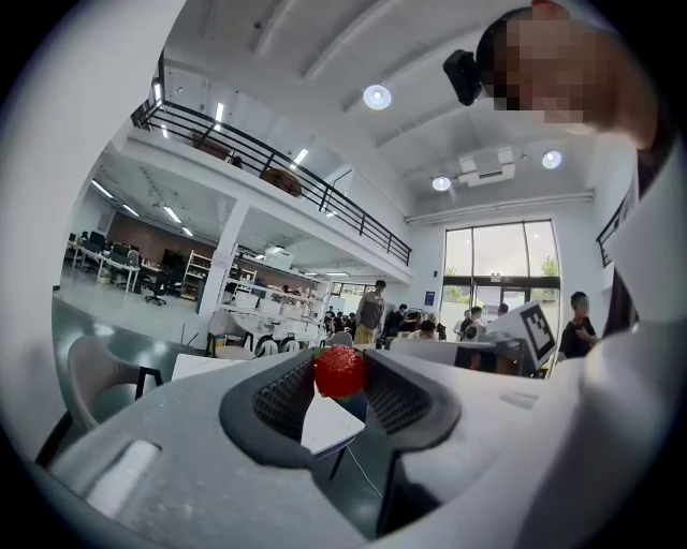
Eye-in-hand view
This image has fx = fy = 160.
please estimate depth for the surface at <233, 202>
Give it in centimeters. The camera is 228.3 cm from the surface at <233, 202>.
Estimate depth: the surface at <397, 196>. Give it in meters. 5.207 m from the camera.
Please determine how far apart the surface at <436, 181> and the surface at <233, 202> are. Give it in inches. Just about 195.6 in.
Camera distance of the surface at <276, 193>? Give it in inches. Close to 96.7 in.
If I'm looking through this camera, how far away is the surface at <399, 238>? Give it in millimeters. The depth is 5461 mm.
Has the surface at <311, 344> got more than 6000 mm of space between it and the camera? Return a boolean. false
